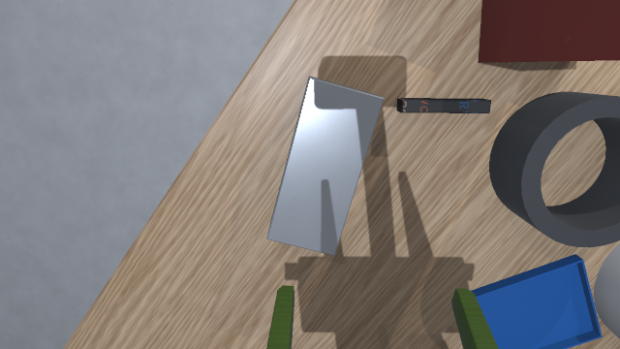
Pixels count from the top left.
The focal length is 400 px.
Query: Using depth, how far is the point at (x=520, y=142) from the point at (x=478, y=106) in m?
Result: 0.037 m
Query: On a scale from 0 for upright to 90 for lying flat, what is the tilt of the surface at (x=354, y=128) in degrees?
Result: 90°
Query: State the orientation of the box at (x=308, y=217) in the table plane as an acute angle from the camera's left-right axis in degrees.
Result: 75°
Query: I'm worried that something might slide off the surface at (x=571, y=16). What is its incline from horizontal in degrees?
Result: 90°
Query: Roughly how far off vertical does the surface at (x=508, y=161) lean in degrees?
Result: 0°
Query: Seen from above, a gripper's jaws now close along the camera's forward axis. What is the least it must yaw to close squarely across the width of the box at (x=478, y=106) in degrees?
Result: 0°
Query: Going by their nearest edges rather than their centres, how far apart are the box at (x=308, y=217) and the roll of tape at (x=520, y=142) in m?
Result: 0.097 m
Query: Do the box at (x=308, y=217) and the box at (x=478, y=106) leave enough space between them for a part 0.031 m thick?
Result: No
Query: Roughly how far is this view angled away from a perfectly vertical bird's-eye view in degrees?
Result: 15°
